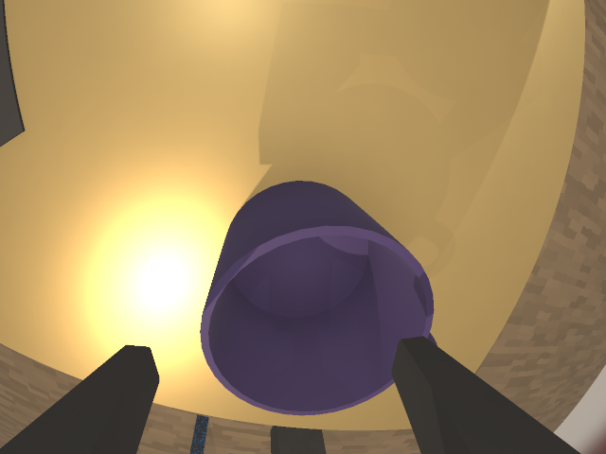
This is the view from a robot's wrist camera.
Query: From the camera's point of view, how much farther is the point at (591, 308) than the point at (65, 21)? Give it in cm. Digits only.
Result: 157.4
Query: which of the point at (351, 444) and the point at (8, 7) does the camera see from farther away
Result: point at (351, 444)
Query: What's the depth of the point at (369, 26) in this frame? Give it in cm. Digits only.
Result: 14.5
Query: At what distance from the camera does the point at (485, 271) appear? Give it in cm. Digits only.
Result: 20.5
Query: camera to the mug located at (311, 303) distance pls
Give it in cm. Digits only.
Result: 18.8
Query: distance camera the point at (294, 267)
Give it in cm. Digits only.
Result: 17.9
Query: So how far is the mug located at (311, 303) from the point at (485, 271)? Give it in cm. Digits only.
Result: 13.3
